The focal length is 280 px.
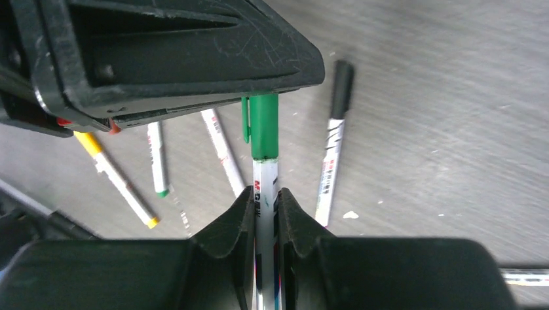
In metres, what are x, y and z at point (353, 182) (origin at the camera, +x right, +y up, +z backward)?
(0.064, -0.023, -0.231)

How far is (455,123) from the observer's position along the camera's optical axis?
19.5cm

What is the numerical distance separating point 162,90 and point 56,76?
0.87 inches

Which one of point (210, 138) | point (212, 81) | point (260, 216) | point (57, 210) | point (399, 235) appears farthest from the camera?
point (57, 210)

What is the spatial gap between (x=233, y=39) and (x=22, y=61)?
0.180 ft

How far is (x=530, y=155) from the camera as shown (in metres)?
0.187

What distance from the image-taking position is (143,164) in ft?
0.975

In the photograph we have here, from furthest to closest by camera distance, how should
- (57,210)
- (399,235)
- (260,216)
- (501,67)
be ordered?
1. (57,210)
2. (399,235)
3. (501,67)
4. (260,216)

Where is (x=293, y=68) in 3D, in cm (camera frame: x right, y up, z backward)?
(0.7, 3.0, -10.1)

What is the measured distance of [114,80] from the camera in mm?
75

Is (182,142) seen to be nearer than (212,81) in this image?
No

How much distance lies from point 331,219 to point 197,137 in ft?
0.470

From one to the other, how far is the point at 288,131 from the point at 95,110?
17.6 centimetres

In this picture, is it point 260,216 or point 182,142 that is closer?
point 260,216

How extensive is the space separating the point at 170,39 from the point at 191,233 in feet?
0.847

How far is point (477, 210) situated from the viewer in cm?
20.7

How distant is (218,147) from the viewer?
250 millimetres

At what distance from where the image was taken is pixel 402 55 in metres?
0.193

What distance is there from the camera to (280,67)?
0.323 ft

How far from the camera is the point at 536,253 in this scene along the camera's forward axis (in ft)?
0.666

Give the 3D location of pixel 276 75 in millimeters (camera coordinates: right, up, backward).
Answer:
(1, 27, -97)

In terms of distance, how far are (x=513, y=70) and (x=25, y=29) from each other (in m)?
0.234

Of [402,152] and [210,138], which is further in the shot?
[210,138]
